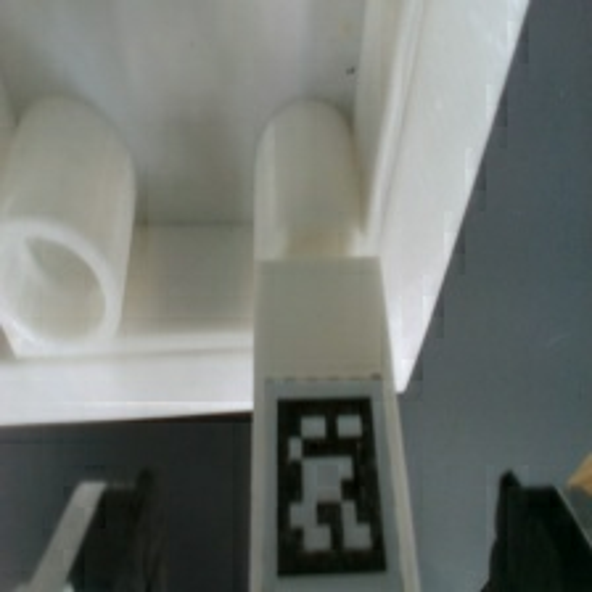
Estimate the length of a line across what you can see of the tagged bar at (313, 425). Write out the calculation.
Real span ≈ 3.0 cm
Edge pixels: (255, 425), (397, 425)
Span in the image = 397 − 255 = 142 px
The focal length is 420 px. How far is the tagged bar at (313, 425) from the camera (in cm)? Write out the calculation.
Depth = focal length × real span ÷ span in the image = 420 × 3.0 ÷ 142 = 8.9 cm
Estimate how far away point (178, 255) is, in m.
0.13
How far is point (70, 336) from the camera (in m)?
0.12
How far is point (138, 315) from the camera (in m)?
0.12
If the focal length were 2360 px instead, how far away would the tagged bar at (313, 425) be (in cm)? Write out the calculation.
Depth = focal length × real span ÷ span in the image = 2360 × 3.0 ÷ 142 = 49.9 cm
